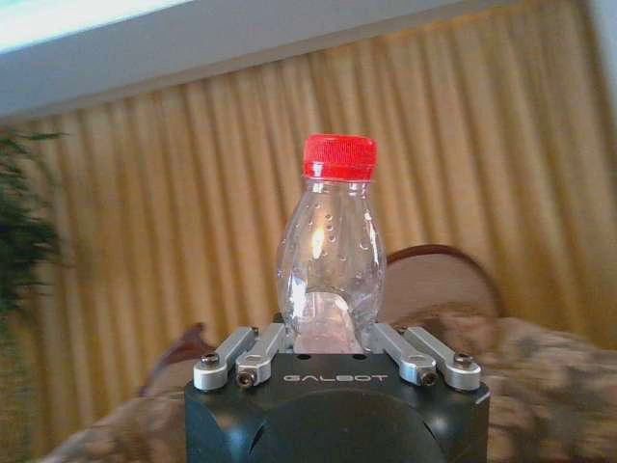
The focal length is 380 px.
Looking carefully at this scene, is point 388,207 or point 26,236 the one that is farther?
point 388,207

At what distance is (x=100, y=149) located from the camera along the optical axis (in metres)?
2.493

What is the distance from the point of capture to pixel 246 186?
7.698 ft

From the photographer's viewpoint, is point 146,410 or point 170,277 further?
point 170,277

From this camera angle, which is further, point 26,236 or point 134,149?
point 134,149

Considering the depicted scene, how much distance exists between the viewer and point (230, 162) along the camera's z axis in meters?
2.366

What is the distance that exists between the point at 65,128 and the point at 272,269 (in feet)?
5.597

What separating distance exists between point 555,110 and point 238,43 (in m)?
1.831

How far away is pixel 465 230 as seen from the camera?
218.5cm

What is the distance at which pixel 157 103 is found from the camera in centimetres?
245.4

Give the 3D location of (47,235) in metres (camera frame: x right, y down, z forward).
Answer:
(-1.356, 0.012, 1.976)

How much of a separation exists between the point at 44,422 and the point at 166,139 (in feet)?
6.624

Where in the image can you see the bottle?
[331, 241]

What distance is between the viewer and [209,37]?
74.05 inches

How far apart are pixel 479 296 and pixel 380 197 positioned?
89.2 centimetres

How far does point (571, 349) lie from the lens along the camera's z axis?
3.518ft

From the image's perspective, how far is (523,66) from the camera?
2171mm

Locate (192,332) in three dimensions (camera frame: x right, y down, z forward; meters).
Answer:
(-0.532, 0.470, 1.790)
